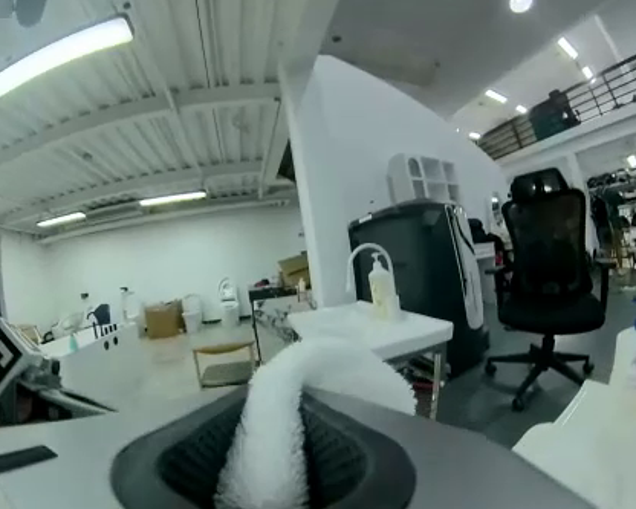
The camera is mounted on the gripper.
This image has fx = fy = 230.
How far does the camera sit from pixel (155,242)? (in metres) Use a full sentence. -> The photo places pixel (155,242) at a depth of 4.21 meters.
How far does the camera sit from pixel (460,171)? (in metres) Use a full sentence. -> The photo places pixel (460,171) at a depth of 3.20 meters.
How far does the camera sit from pixel (292,300)? (in metres) Use a full sentence. -> The photo places pixel (292,300) at a depth of 1.82 meters.
